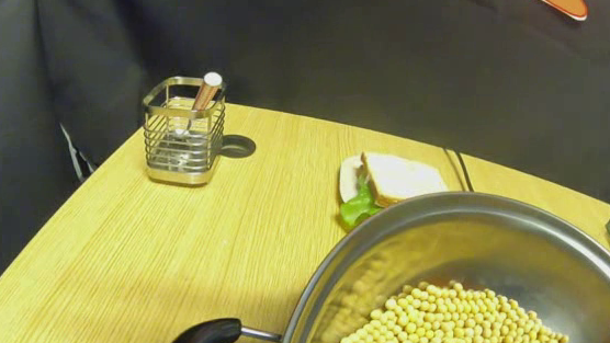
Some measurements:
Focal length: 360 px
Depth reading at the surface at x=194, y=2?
51.6 centimeters
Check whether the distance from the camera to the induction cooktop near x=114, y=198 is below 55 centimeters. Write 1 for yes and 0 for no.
I don't see any induction cooktop in this image.
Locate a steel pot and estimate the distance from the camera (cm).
x=472, y=241, 22.7 centimeters
